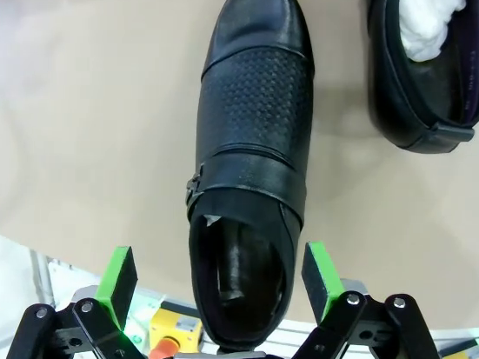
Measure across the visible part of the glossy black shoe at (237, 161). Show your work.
Actual span ≈ 7.2 cm
Edge pixels: (196, 158), (306, 168)
Apparent span = sqrt((306 - 196)^2 + (168 - 158)^2) = 110 px
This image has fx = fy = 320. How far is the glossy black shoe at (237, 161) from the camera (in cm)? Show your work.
Distance = focal length * actual span / apparent span = 320 * 7.2 / 110 = 20.9 cm
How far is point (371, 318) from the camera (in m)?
0.08
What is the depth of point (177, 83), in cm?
27.0
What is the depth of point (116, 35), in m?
0.28
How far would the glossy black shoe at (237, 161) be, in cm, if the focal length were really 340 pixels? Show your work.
Distance = focal length * actual span / apparent span = 340 * 7.2 / 110 = 22.3 cm
